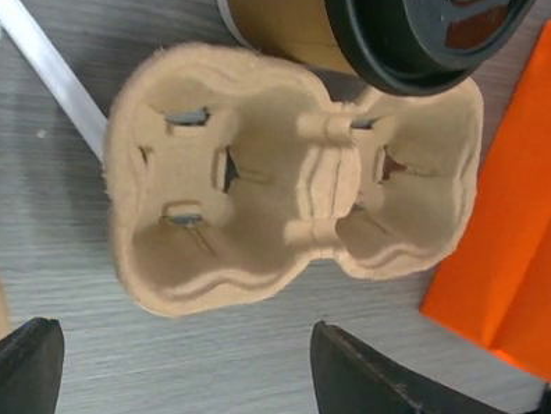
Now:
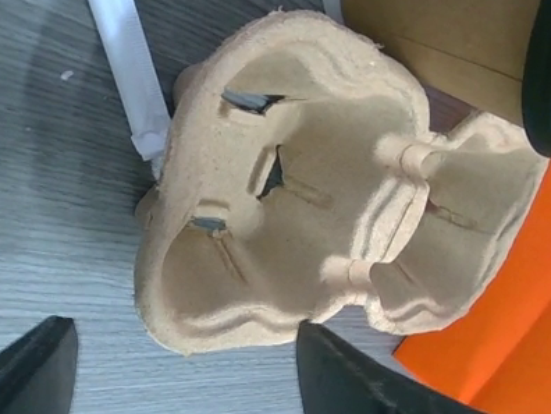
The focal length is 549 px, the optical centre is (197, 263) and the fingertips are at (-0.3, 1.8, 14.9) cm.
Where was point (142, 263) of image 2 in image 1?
[113, 249]
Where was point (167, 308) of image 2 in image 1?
[145, 282]
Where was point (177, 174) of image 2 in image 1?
[116, 179]
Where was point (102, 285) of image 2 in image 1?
[111, 284]
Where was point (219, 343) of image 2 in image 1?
[200, 305]
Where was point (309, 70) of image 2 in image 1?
[203, 83]
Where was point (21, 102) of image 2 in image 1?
[15, 160]
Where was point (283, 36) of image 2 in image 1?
[168, 66]
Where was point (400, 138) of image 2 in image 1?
[312, 114]
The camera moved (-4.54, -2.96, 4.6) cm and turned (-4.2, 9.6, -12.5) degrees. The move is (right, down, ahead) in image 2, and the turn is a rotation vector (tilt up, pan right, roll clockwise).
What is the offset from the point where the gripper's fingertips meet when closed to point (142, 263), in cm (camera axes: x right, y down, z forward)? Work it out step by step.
Same point in image 1: (113, 249)
Lens distortion: small
With the camera's turn undone = (113, 249) rotated by (4.2, -9.6, 12.5) degrees = (25, 178)
Parallax in x = 25 - 142 = -117 px
Pixels from centre = 25 - 197 = -172 px
Depth = (focal length * move right - pixels from centre * move ahead) / parallax = (549 * (-4.54) - (-172) * 4.6) / (-117) = (-2492.46 - (-791.2)) / (-117) = -1701.26 / (-117) = 14.5 cm
Right of the camera = (x - centre x) * depth / focal length = (142 - 197) * 14.5 / 549 = -1.5 cm
Down from the camera = (y - centre y) * depth / focal length = (263 - 263) * 14.5 / 549 = 0.0 cm
Offset = (right, down, depth) - fingertips = (-1.5, 0.0, 14.5) - (-0.3, 1.8, 14.9) = (-1.2, -1.8, -0.4) cm
Between the fingers? maybe
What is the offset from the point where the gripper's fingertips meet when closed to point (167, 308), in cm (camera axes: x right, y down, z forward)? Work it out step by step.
Same point in image 1: (145, 282)
Lens distortion: small
With the camera's turn undone = (145, 282) rotated by (4.2, -9.6, 12.5) degrees = (52, 220)
Parallax in x = 52 - 167 = -115 px
Pixels from centre = 52 - 197 = -145 px
Depth = (focal length * move right - pixels from centre * move ahead) / parallax = (549 * (-4.54) - (-145) * 4.6) / (-115) = (-2492.46 - (-667)) / (-115) = -1825.46 / (-115) = 15.9 cm
Right of the camera = (x - centre x) * depth / focal length = (167 - 197) * 15.9 / 549 = -0.9 cm
Down from the camera = (y - centre y) * depth / focal length = (308 - 263) * 15.9 / 549 = 1.3 cm
Offset = (right, down, depth) - fingertips = (-0.9, 1.3, 15.9) - (-0.3, 1.8, 14.9) = (-0.6, -0.5, 1.0) cm
Between the fingers? maybe
